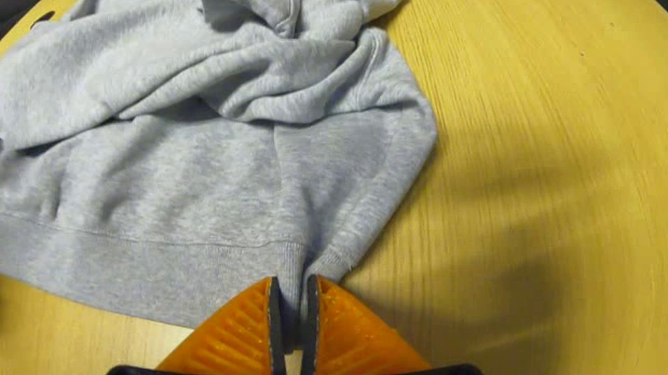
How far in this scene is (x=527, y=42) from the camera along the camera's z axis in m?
0.23

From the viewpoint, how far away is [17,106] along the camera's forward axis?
0.598 feet

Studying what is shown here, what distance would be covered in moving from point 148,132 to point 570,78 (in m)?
0.31

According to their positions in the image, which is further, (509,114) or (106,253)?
(509,114)

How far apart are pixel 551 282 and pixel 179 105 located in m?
0.26

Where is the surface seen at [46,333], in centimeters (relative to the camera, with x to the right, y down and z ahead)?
(-17.2, 11.5, 14.2)

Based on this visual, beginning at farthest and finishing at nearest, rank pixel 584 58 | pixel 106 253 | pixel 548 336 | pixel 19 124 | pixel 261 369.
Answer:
pixel 584 58 → pixel 19 124 → pixel 106 253 → pixel 548 336 → pixel 261 369

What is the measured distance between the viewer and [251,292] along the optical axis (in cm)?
13.0

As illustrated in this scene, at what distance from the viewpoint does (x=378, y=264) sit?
16.7cm

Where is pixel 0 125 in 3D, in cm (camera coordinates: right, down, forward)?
(-27.2, -4.6, 18.1)

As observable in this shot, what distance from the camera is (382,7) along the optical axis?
23.3cm

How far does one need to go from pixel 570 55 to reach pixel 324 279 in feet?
0.91

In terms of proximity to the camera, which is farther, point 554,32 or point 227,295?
point 554,32

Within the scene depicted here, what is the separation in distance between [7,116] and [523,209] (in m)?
0.37

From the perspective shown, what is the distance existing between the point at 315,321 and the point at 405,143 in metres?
0.12

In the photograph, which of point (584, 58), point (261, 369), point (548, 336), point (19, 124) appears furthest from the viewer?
point (584, 58)

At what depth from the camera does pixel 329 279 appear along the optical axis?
0.15 meters

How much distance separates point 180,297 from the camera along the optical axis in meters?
0.15

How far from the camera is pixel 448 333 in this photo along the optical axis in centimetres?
14.7

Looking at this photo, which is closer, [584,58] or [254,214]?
[254,214]

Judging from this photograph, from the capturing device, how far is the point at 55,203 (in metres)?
0.18

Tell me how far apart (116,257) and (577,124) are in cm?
30.7

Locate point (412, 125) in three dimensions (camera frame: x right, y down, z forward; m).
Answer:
(0.047, -0.040, 0.196)
